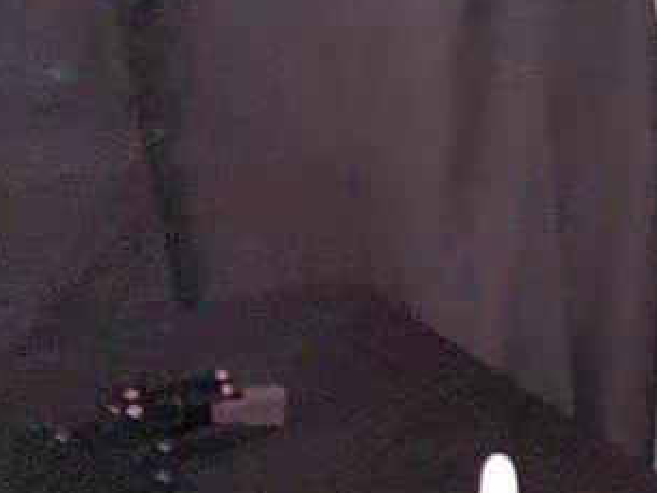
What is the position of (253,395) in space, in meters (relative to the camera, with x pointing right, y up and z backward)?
(-0.035, -0.072, -0.414)

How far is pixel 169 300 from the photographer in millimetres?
848

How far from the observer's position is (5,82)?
28.77 inches

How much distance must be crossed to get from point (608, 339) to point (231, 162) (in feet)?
1.404

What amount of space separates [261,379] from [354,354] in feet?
0.265

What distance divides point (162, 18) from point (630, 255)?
0.497 metres

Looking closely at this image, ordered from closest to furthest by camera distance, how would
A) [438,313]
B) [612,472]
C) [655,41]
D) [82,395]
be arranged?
[612,472] → [82,395] → [655,41] → [438,313]

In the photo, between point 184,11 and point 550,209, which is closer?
point 184,11

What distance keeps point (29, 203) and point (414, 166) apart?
0.356 metres

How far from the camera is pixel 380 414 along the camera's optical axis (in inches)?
24.39

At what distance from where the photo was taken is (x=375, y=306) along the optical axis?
2.681ft

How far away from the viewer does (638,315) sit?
2.791 ft

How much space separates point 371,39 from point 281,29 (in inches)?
3.36

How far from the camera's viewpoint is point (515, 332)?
0.909 meters

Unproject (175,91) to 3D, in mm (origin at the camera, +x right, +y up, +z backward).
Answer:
(-133, 137, -778)

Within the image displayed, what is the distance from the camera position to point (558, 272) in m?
0.882

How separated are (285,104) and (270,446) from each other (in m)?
0.347

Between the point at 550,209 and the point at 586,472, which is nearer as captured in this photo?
the point at 586,472

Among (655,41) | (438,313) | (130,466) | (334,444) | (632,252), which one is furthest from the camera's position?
(438,313)

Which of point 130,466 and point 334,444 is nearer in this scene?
point 130,466

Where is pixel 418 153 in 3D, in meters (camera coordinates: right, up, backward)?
(0.092, 0.092, -0.849)

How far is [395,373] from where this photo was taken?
0.680m

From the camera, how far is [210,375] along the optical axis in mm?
415
